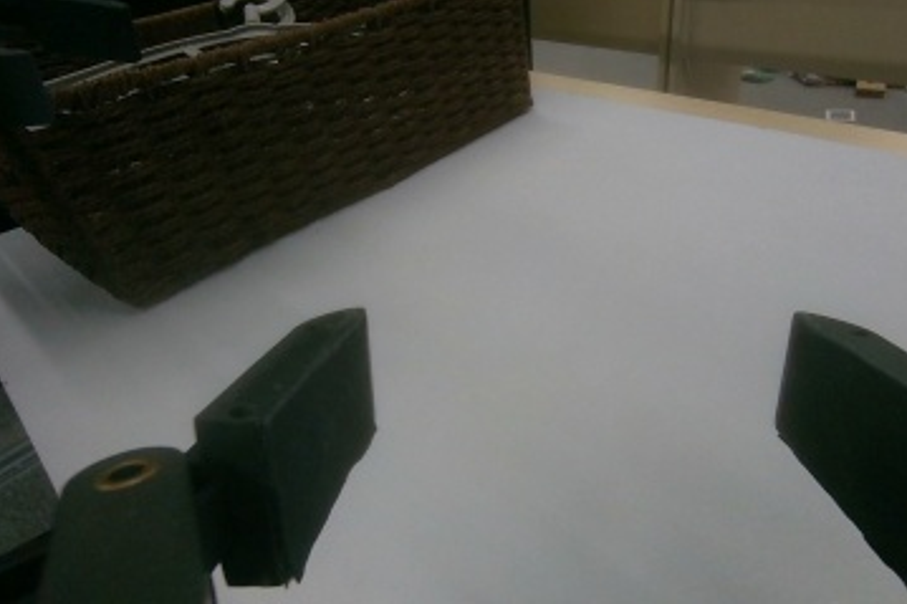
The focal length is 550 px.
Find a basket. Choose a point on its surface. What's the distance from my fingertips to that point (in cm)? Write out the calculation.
Where the fingertips would meet: pixel (568, 333), depth ≈ 11.2 cm
Basket: pixel (200, 152), depth ≈ 31.8 cm
Ahead = object depth - fingertip depth = 31.8 - 11.2 = 20.6 cm
Right of the fingertips ≈ -19.8 cm
Down from the fingertips ≈ -9.3 cm
Distance = √(ahead² + right² + down²) = √(20.6² + (-19.8)² + (-9.3)²) = 30.0 cm
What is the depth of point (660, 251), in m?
0.33
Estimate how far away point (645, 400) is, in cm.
24.1
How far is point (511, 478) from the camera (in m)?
0.22
